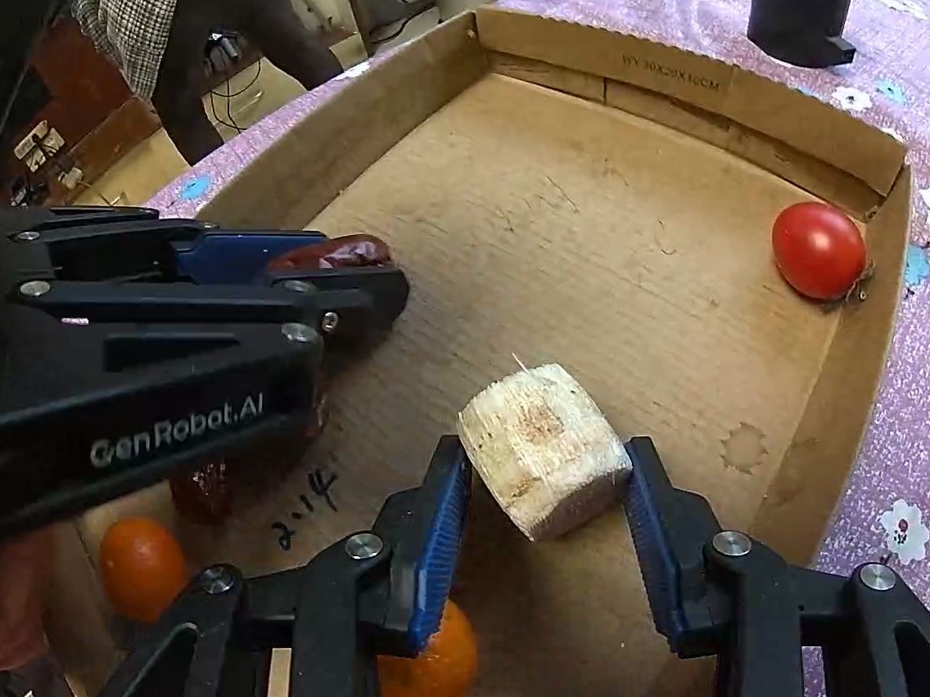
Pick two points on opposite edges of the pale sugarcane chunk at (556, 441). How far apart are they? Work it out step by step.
Actual size ~ 2.9 cm
Opposite edges: (487, 489), (600, 411)
Size in pixels = sqrt((600 - 487)**2 + (489 - 411)**2) = 137 px
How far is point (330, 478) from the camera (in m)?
0.133
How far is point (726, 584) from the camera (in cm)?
7.1
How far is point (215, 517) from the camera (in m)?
0.122
